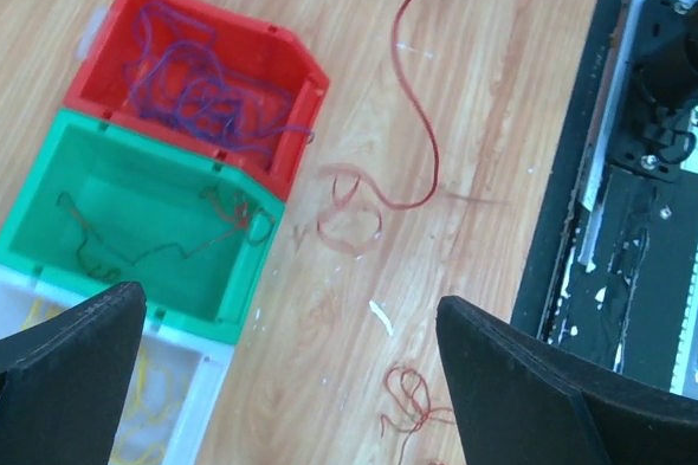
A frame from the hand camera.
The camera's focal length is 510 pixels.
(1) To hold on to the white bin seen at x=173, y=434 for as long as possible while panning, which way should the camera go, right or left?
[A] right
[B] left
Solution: [B]
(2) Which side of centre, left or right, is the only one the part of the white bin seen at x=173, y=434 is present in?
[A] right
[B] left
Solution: [B]
